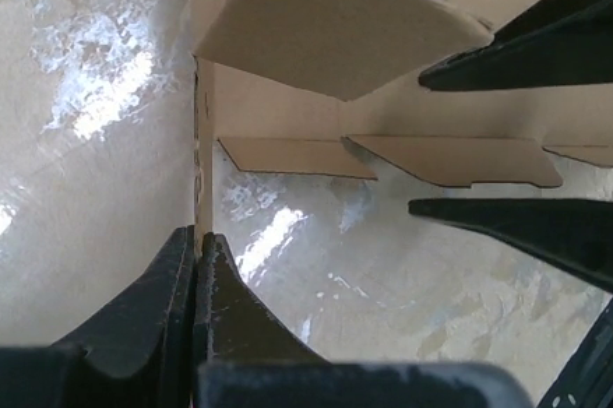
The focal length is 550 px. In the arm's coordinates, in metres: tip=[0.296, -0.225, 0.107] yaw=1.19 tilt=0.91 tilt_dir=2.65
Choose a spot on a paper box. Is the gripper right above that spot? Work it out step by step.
Paper box: at (321, 20)
Going straight down, the gripper lands at: (178, 219)
Offset right in the picture ≈ 0.017 m
Offset up in the picture ≈ 0.047 m
Picture right, in the arm's axes = (cos(yaw), sin(yaw)) = (cos(1.19), sin(1.19)) = (0.372, 0.928)
Picture up, in the arm's axes = (-sin(yaw), cos(yaw)) = (-0.928, 0.372)
Move = offset right × picture right + offset up × picture up = 0.017 × (0.372, 0.928) + 0.047 × (-0.928, 0.372) = (-0.037, 0.033) m
Goal = tip + move = (0.296, -0.225) + (-0.037, 0.033) = (0.259, -0.192) m
Distance to move = √((-0.037)² + 0.033²) = 0.050 m
Lined up (within 0.02 m)? 0.050 ≥ 0.02, so no
